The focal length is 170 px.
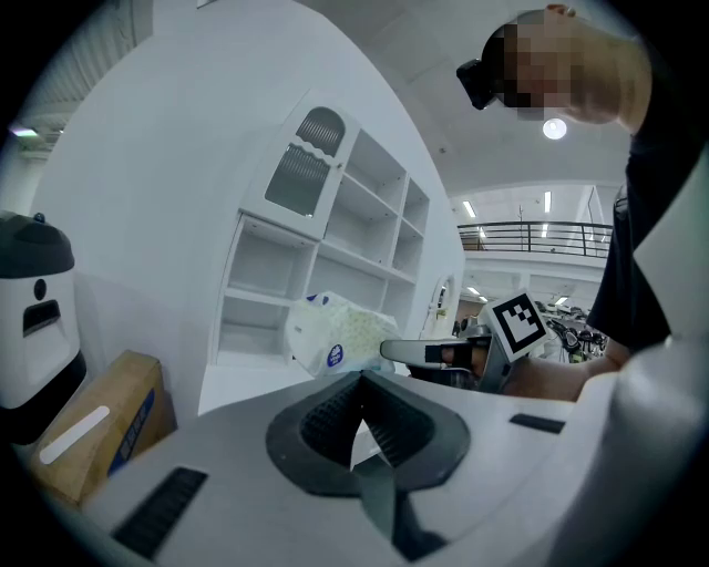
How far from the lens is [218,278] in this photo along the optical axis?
421mm

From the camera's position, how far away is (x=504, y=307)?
0.468 feet

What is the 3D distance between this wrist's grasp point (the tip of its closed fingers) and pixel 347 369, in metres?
0.072

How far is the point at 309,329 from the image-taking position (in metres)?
0.171

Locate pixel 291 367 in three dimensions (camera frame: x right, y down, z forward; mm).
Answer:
(-251, 324, 593)

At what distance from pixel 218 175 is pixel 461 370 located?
83.9 cm

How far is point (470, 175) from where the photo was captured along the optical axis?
3768mm

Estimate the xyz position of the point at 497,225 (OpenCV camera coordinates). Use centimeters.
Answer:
(385.0, -161.4, 359.6)

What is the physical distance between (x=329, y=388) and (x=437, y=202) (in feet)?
6.489

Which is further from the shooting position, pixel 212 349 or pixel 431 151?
pixel 431 151

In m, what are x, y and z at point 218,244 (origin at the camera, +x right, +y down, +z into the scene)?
(-0.410, -0.122, 0.412)

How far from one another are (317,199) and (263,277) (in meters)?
0.417

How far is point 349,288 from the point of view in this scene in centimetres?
102.0

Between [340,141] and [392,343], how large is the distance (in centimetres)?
80.4

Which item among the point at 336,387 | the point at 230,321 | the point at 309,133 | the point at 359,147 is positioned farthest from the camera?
the point at 359,147

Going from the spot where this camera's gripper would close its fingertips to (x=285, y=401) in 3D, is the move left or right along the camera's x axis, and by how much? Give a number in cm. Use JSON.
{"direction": "left", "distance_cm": 4.0}

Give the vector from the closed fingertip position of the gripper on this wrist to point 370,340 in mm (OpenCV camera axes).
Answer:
(10, 14, 85)

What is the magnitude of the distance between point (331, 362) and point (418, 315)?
150.1 cm

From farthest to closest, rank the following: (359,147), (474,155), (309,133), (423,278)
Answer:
1. (474,155)
2. (423,278)
3. (359,147)
4. (309,133)

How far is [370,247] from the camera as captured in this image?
3.182 feet

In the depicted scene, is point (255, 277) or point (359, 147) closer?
point (255, 277)

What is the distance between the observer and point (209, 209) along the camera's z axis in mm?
410

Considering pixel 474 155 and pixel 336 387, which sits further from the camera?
pixel 474 155

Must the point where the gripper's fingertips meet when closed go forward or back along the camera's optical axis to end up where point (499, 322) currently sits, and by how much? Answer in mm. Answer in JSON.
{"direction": "forward", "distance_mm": 28}

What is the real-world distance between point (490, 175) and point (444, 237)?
4105 mm

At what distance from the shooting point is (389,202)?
3.062ft

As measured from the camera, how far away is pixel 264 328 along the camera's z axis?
72.8 centimetres
